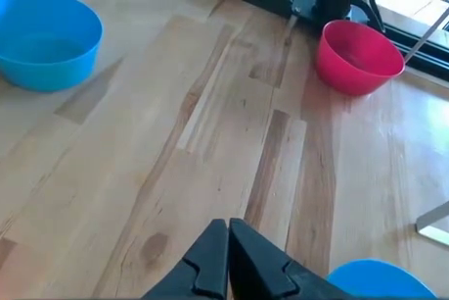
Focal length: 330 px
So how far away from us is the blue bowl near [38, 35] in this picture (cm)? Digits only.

37.1

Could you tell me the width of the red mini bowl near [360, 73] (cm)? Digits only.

10.9

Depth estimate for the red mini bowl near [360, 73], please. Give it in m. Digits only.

0.404

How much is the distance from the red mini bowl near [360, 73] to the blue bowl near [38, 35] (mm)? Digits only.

389

